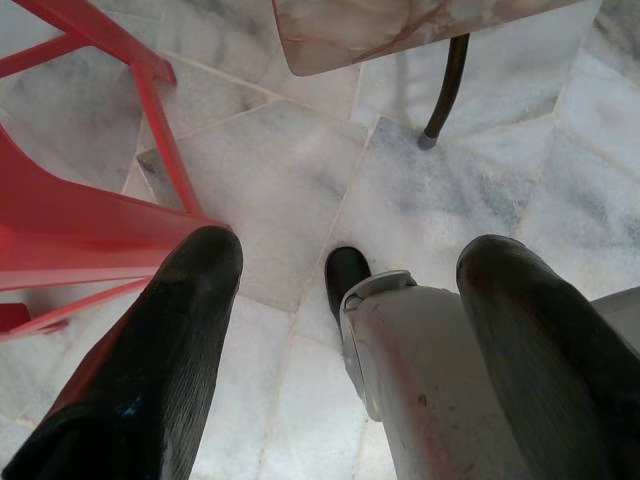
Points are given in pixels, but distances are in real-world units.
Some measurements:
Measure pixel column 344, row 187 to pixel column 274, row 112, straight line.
159 mm
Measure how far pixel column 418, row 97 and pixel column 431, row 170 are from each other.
116 mm
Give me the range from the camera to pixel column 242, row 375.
631 mm
